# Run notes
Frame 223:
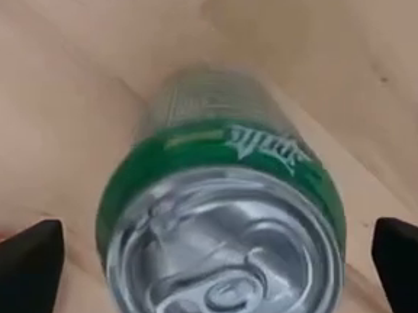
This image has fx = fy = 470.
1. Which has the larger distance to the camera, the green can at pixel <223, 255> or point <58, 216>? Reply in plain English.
Between the green can at pixel <223, 255> and point <58, 216>, the one lying at greater depth is point <58, 216>.
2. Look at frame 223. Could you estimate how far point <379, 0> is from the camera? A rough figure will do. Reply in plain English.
The distance from the camera to point <379, 0> comes out to 0.21m.
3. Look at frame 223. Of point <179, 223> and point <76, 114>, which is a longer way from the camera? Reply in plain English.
Between point <179, 223> and point <76, 114>, the greater distance from the camera belongs to point <76, 114>.
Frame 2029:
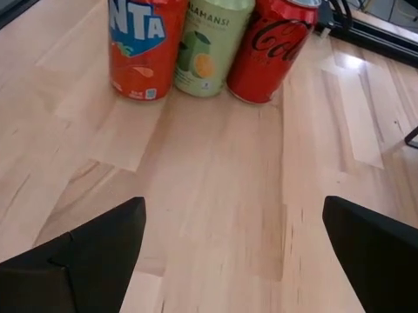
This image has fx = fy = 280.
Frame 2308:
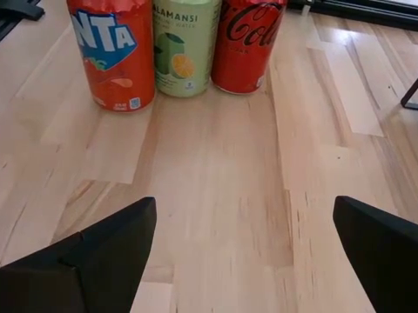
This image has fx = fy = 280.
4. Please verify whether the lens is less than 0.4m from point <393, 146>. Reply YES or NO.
YES
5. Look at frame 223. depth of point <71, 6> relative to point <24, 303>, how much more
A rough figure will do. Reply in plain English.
Behind point <24, 303>, at a greater camera distance, sits point <71, 6>, by 0.12m.
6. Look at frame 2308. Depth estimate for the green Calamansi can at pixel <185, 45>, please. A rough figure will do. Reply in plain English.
The z-distance from the camera to the green Calamansi can at pixel <185, 45> is 0.27m.
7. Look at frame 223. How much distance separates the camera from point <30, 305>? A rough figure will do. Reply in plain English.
The z-distance from the camera to point <30, 305> is 0.09m.
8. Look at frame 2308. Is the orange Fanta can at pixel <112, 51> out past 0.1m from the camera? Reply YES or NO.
YES
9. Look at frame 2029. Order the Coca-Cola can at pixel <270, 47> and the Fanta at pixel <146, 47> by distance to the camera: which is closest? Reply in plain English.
Of the Coca-Cola can at pixel <270, 47> and the Fanta at pixel <146, 47>, the shallower in depth is the Fanta.
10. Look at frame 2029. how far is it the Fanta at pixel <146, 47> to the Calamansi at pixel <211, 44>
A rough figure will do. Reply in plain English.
The estimated distance from the Calamansi at pixel <211, 44> to the Fanta at pixel <146, 47> is 0.06m.
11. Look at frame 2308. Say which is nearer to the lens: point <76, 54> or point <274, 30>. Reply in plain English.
When point <76, 54> and point <274, 30> are compared by distance to the camera, the closer is point <274, 30>.
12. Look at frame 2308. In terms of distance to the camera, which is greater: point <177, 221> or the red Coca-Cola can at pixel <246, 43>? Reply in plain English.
Between point <177, 221> and the red Coca-Cola can at pixel <246, 43>, the object deeper in the scene is the red Coca-Cola can at pixel <246, 43>.
